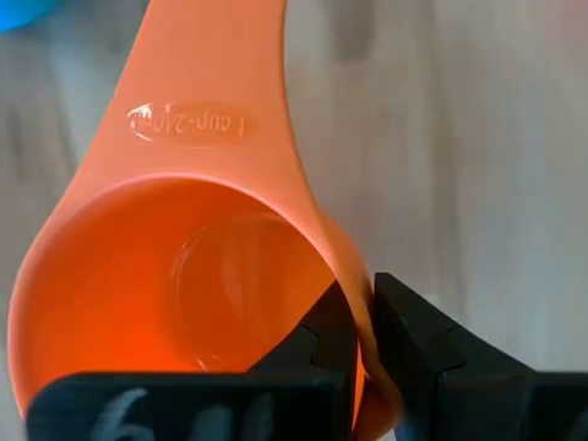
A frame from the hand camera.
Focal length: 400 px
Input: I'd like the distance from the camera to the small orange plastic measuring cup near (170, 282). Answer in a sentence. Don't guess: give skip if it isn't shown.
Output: That's 5.0 in.
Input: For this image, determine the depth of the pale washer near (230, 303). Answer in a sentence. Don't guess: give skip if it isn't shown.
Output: skip
